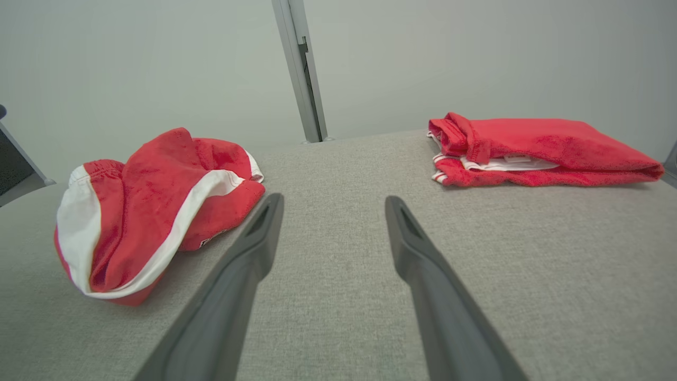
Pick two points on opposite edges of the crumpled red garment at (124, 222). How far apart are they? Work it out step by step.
Actual span ~ 22.4 cm
Endpoints: (65, 270), (226, 141)
Apparent span = sqrt((226 - 65)**2 + (270 - 141)**2) = 206 px
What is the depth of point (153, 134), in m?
0.77
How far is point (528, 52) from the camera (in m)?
0.59
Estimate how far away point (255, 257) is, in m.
0.08
